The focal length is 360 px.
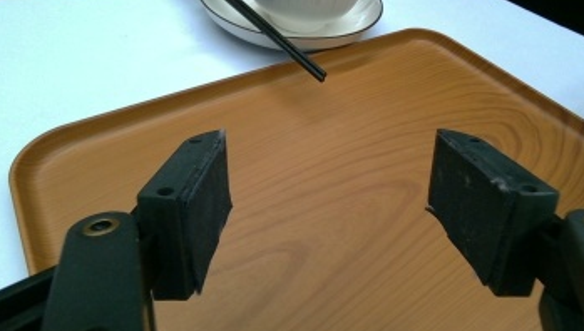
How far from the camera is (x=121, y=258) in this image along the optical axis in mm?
62

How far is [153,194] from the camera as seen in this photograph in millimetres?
72

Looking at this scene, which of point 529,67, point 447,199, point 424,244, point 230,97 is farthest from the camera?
point 529,67

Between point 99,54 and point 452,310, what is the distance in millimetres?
311

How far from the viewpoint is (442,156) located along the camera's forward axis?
0.325 ft

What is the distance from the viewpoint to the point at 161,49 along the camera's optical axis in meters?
0.32

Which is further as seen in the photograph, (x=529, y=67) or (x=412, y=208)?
(x=529, y=67)

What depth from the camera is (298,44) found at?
301mm

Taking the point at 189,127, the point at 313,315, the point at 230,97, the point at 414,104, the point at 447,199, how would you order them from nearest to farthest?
the point at 447,199 < the point at 313,315 < the point at 189,127 < the point at 230,97 < the point at 414,104

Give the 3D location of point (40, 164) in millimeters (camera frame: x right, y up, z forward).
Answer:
(-144, 1, 215)

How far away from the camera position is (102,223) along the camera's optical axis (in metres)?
0.07

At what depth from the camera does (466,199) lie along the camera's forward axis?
8.8 centimetres

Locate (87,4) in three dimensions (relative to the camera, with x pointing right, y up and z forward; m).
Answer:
(-0.194, 0.154, 0.348)

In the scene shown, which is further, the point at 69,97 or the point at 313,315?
the point at 69,97

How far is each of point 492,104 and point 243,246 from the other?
0.25 m

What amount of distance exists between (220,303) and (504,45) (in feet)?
1.31

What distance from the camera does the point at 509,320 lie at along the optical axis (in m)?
0.18

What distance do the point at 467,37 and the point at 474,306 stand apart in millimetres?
318

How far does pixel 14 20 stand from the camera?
31.4 cm

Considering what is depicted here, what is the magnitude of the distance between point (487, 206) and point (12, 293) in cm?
9.3

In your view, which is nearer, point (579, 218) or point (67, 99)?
point (579, 218)

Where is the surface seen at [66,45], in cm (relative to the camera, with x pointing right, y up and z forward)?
(-18.4, 9.8, 30.0)

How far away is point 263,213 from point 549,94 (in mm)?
307
